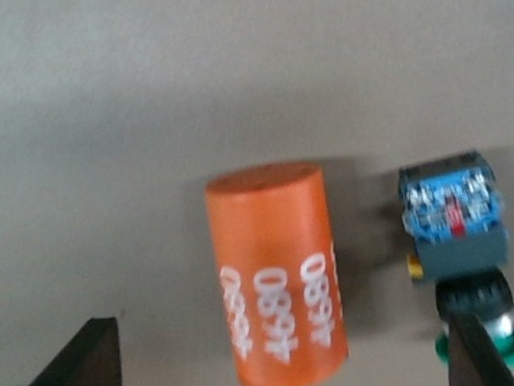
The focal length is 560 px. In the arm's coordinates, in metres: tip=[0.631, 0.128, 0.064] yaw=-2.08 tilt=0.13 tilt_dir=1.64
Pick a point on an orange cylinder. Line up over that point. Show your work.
Orange cylinder: pixel (268, 211)
Going straight down, the gripper lands at: (304, 274)
Gap right in the picture ≈ -0.011 m
Gap up in the picture ≈ 0.025 m
Picture right, in the arm's axes = (cos(yaw), sin(yaw)) = (cos(-2.08), sin(-2.08)) = (-0.487, -0.873)
Picture up, in the arm's axes = (-sin(yaw), cos(yaw)) = (0.873, -0.487)
Move = gap right × picture right + gap up × picture up = -0.011 × (-0.487, -0.873) + 0.025 × (0.873, -0.487) = (0.027, -0.003) m
New position = tip + move = (0.631, 0.128) + (0.027, -0.003) = (0.658, 0.125) m
Distance to move = √(0.027² + (-0.003)²) = 0.027 m
Lined up before moving (within 0.02 m)? 0.027 ≥ 0.02, so no
